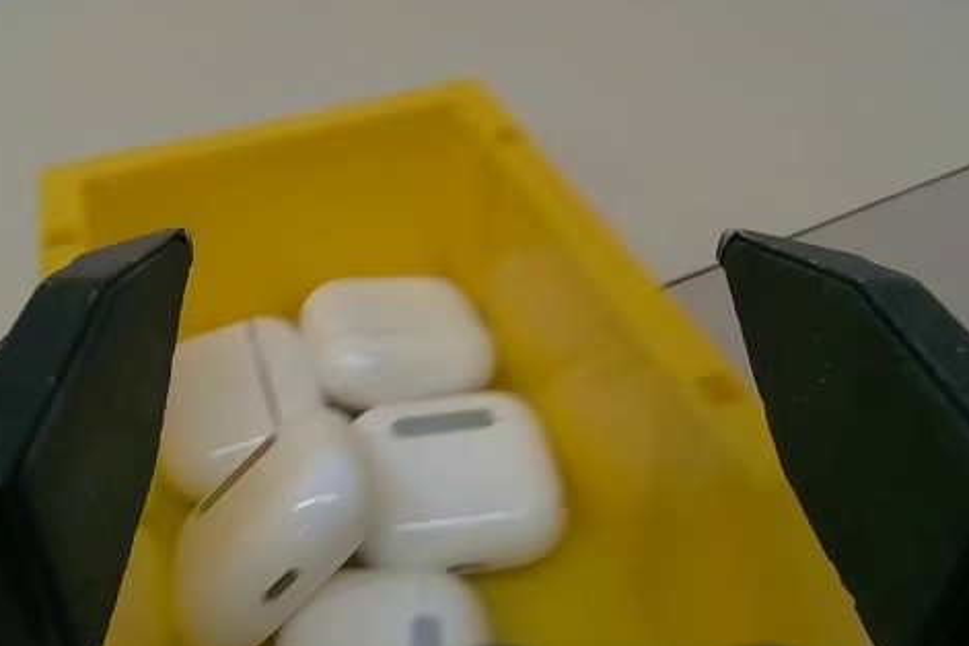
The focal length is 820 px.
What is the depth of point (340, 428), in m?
0.193
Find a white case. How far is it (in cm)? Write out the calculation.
Pixel: (459, 468)
Edge pixels: (370, 490), (559, 475)
Apparent size = √((559 − 370)² + (490 − 475)²) = 190 px
Physical size ≈ 4.3 cm
Distance = focal length × physical size / apparent size = 820 × 4.3 / 190 = 18.6 cm
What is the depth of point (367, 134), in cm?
22.4
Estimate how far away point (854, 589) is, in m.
0.077
